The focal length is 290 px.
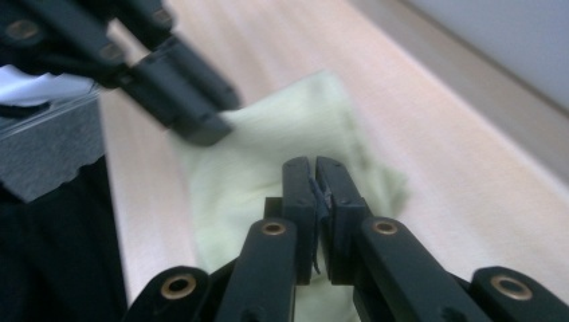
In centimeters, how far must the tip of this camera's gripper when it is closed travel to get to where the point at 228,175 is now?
3.1

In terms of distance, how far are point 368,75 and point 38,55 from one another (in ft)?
0.52

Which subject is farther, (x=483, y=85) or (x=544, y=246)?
(x=483, y=85)

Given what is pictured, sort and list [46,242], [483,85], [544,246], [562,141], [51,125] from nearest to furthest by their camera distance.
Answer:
[544,246], [562,141], [483,85], [46,242], [51,125]

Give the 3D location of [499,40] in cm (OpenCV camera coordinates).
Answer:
(11.6, -6.5, 15.6)

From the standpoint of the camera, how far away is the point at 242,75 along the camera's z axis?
0.19 metres

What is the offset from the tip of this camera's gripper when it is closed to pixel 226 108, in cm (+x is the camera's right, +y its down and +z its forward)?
(-3.3, -2.8, 0.7)

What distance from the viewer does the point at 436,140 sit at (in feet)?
0.49

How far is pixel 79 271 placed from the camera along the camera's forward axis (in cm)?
22.3

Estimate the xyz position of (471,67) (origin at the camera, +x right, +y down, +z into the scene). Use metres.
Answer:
(0.112, -0.056, 0.173)

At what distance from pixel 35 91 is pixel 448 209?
149.7 cm

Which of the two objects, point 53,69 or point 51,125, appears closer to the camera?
point 53,69

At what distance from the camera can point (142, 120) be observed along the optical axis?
0.18 m

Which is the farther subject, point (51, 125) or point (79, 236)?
point (51, 125)

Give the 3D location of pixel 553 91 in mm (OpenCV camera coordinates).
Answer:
(134, -34, 144)

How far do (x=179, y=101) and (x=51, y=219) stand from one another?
0.23 meters

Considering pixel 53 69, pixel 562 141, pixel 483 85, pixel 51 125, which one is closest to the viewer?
pixel 53 69

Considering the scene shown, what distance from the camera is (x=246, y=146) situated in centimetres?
11.3

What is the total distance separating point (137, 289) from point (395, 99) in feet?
0.54

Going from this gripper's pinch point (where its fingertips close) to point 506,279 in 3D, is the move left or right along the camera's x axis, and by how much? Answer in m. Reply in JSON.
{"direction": "right", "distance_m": 0.033}

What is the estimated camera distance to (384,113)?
164 mm

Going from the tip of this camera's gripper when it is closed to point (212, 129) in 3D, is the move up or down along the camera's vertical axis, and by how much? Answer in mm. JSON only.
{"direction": "up", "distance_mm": 19}

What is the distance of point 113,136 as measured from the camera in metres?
0.18

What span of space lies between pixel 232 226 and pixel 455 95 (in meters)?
0.14

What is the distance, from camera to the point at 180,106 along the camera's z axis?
10.5cm

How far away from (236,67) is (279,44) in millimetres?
35

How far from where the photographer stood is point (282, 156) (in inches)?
4.34
